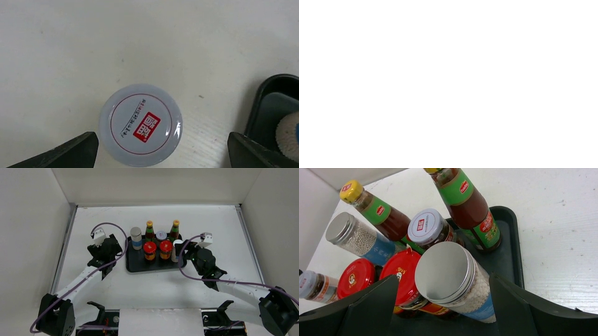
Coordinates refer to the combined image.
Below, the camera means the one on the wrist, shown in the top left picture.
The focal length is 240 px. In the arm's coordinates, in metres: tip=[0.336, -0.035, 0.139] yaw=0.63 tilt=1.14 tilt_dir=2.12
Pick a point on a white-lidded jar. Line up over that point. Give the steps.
White-lidded jar: at (140, 124)
Going straight down, the gripper lands at: (156, 143)
Offset right in the image: about -0.011 m
Offset up in the image: about 0.013 m
Image right, in the arm's axes = (cos(yaw), sin(yaw)) = (cos(0.63), sin(0.63)) = (0.808, 0.589)
Image up, in the arm's axes = (-sin(yaw), cos(yaw)) = (-0.589, 0.808)
Move = offset right * image right + offset up * image up = -0.011 * (0.808, 0.589) + 0.013 * (-0.589, 0.808) = (-0.017, 0.004) m
Target = tip + move = (0.336, -0.035) + (-0.017, 0.004) = (0.319, -0.031) m
Distance to move = sqrt((-0.017)^2 + 0.004^2) = 0.017 m
Lined up before the move (within 0.02 m)? 0.017 < 0.02, so yes
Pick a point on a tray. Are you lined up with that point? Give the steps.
Tray: at (268, 92)
Going straight down, the gripper lands at: (156, 143)
Offset right in the image: about 0.144 m
Offset up in the image: about 0.073 m
Image right, in the arm's axes = (cos(yaw), sin(yaw)) = (cos(0.63), sin(0.63)) = (0.808, 0.589)
Image up, in the arm's axes = (-sin(yaw), cos(yaw)) = (-0.589, 0.808)
Move = offset right * image right + offset up * image up = 0.144 * (0.808, 0.589) + 0.073 * (-0.589, 0.808) = (0.073, 0.144) m
Target = tip + move = (0.336, -0.035) + (0.073, 0.144) = (0.409, 0.109) m
Distance to move = sqrt(0.073^2 + 0.144^2) = 0.161 m
Lined up (within 0.02 m)? 0.161 >= 0.02, so no
